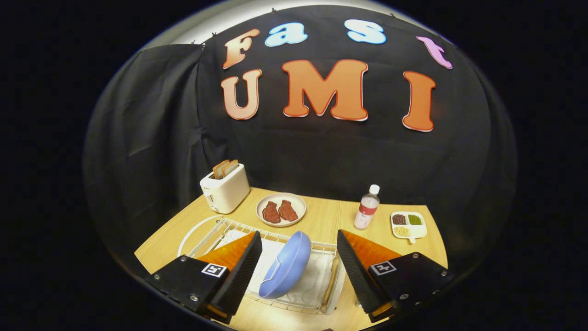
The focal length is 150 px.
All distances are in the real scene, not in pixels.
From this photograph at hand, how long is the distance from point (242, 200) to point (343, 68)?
75.2cm

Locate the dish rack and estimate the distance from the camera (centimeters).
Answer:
[321,250], 36.2 centimeters

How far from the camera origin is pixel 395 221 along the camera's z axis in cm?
43.3

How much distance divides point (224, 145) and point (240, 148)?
139 millimetres

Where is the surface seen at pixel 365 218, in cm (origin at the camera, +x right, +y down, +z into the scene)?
(20.8, 16.6, 41.1)

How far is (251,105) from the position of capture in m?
0.648

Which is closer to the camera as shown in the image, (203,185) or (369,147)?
(203,185)

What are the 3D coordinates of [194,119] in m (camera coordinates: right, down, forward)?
(-0.644, -0.366, 0.715)

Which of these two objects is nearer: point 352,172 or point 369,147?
point 369,147

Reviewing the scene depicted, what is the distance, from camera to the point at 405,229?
38.4 centimetres

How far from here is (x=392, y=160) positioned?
54.1 centimetres

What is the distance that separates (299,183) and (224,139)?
544mm

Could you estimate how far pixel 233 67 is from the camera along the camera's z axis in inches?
22.43

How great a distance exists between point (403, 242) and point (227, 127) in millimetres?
1019

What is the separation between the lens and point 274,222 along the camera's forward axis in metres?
0.477

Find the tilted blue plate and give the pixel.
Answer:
(285, 272)

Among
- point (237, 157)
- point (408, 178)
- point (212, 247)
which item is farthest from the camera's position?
point (237, 157)

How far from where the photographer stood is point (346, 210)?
0.548 meters

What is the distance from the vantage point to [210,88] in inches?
25.58
